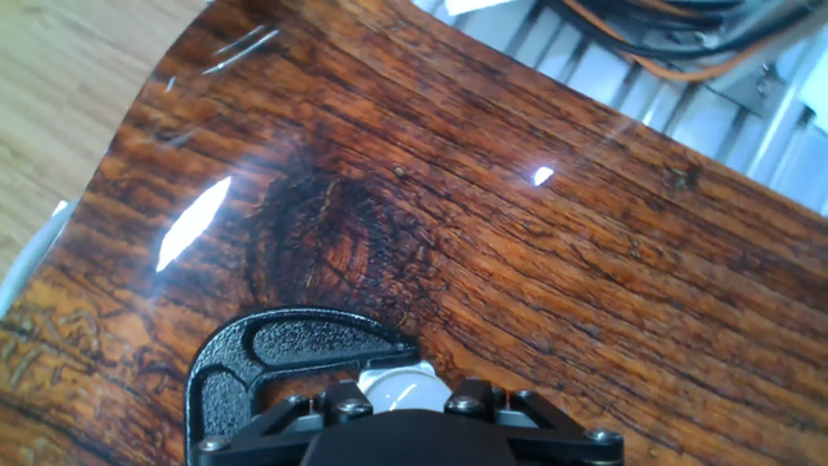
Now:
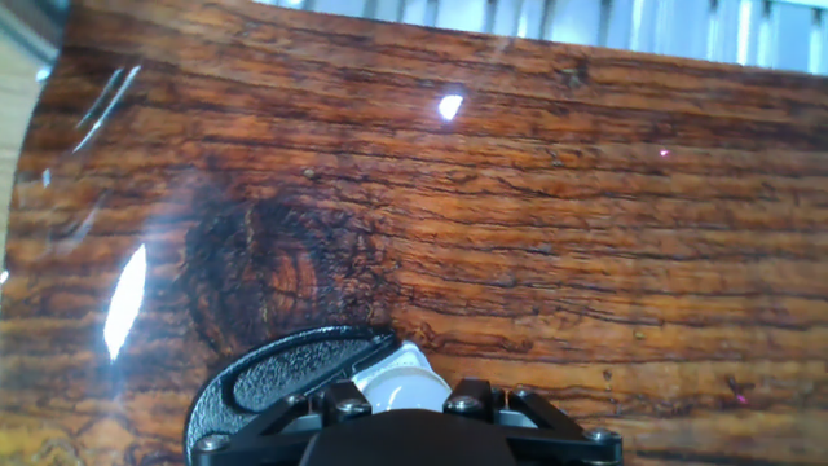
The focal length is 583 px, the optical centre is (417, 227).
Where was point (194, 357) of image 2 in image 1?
[232, 293]
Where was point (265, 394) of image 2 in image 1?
[281, 352]
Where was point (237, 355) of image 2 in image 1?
[270, 306]
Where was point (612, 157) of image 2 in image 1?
[691, 269]
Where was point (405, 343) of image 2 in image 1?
[424, 362]
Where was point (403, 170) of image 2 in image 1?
[485, 202]
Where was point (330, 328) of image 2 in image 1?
[362, 317]
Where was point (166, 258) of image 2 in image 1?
[245, 195]
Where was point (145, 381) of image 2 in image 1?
[182, 295]
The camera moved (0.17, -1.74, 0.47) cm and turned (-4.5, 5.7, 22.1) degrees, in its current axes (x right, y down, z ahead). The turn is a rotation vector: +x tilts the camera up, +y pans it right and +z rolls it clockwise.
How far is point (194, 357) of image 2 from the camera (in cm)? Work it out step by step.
Match in image 1: (232, 293)
Lens distortion: small
Corrected for the turn = (232, 293) rotated by (4.5, -5.7, -22.1) degrees = (201, 327)
Parallax in y = 327 - 357 = -30 px
Pixels from centre = 327 - 227 = 100 px
Depth = (focal length · move down - pixels from centre · move ahead) / parallax = (583 · (-1.74) - 100 · 0.47) / (-30) = (-1014.42 - 47) / (-30) = -1061.42 / (-30) = 35.4 cm
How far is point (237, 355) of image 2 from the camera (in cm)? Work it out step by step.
Match in image 1: (270, 306)
Lens distortion: small
Corrected for the turn = (270, 306) rotated by (4.5, -5.7, -22.1) degrees = (243, 324)
Parallax in y = 324 - 355 = -31 px
Pixels from centre = 324 - 227 = 97 px
Depth = (focal length · move down - pixels from centre · move ahead) / parallax = (583 · (-1.74) - 97 · 0.47) / (-31) = (-1014.42 - 45.59) / (-31) = -1060.01 / (-31) = 34.2 cm
